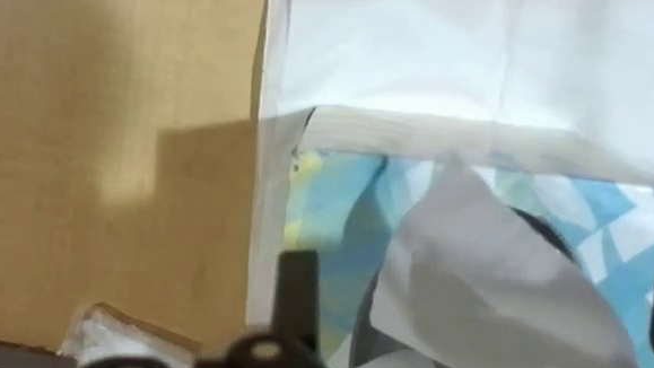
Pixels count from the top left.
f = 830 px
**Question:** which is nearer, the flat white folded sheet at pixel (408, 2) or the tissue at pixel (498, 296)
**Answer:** tissue

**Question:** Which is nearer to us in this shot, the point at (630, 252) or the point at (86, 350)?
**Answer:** point at (630, 252)

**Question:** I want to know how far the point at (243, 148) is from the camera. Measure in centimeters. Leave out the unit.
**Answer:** 35.2

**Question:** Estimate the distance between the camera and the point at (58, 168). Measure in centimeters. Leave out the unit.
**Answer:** 35.5

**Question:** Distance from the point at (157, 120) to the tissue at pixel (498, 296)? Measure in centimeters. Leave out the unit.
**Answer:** 20.6

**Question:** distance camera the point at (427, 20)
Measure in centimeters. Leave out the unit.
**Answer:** 33.6

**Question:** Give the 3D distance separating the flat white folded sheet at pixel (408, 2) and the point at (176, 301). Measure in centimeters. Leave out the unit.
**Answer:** 16.2

